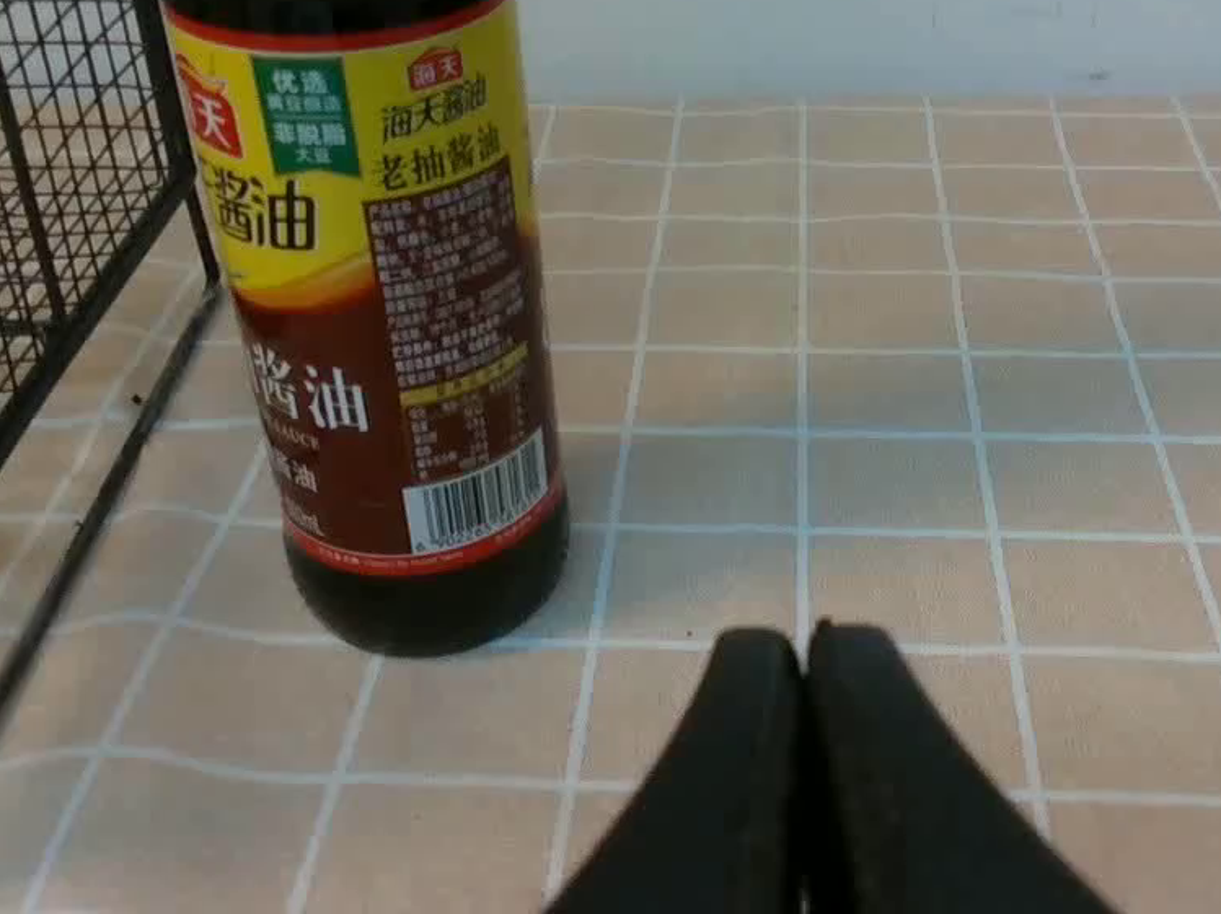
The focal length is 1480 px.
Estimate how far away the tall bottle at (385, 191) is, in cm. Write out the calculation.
Physical size ≈ 5.7 cm
Endpoints: (203, 210), (533, 177)
Size in pixels = √((533 - 203)² + (210 - 177)²) = 332 px
Depth = focal length × physical size / size in pixels = 1480 × 5.7 / 332 = 25.4 cm
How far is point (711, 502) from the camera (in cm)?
37.9
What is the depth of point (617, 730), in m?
0.315
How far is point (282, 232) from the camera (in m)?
0.249
